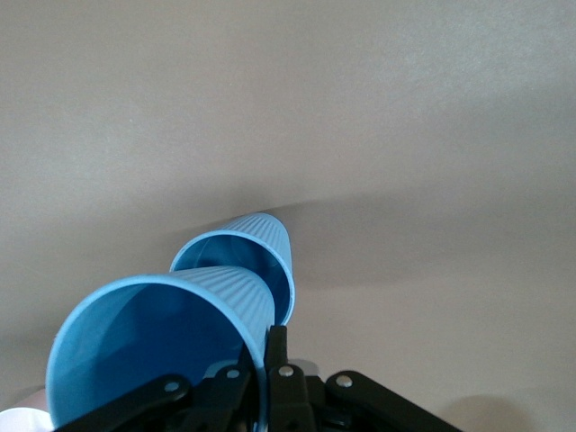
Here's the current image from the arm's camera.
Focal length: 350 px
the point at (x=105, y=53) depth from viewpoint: 29.2 cm
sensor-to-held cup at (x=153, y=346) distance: 18.0 cm
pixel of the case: no case in view
